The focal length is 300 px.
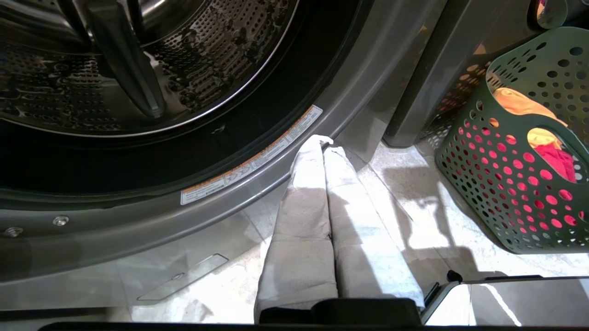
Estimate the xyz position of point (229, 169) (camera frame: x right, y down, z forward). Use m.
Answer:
(-0.089, 0.001, 0.411)

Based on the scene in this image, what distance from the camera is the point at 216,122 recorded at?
0.44 meters

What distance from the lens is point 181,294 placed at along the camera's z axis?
2.215 feet

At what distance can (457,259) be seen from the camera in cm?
69.2

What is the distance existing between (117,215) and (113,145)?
0.298 ft

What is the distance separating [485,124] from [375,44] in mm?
311

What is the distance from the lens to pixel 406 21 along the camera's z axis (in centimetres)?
36.9

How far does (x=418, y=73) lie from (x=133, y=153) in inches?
19.54

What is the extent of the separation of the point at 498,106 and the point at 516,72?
191 millimetres

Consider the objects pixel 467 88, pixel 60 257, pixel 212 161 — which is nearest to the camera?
pixel 60 257

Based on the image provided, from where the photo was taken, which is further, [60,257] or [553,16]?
[553,16]

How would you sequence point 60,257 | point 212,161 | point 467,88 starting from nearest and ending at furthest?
point 60,257 < point 212,161 < point 467,88

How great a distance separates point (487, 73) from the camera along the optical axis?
532mm

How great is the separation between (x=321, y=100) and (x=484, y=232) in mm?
569

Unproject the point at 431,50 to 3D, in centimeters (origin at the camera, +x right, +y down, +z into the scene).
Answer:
(23.0, -19.8, 50.1)

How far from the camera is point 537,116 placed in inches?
17.70

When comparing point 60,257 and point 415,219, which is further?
point 415,219

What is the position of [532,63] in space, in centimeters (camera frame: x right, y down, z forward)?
(49.3, -21.7, 61.5)

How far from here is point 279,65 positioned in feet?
1.48

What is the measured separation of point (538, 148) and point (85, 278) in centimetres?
69.8

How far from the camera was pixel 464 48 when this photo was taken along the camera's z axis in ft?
1.57

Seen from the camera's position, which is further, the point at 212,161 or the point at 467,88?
the point at 467,88

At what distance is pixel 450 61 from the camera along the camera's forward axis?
509 mm
